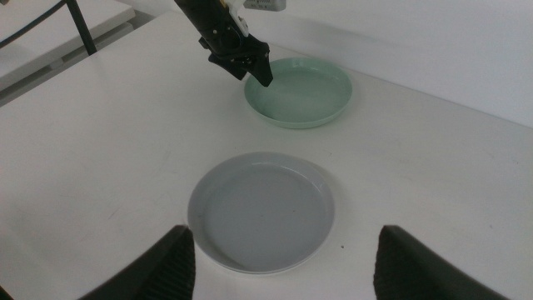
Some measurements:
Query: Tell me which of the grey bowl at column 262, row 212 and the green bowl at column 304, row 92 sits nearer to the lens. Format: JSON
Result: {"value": "grey bowl"}
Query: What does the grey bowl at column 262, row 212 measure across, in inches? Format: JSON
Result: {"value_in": 7.3}
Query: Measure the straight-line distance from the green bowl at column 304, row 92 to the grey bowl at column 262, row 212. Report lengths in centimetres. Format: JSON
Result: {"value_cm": 24.4}
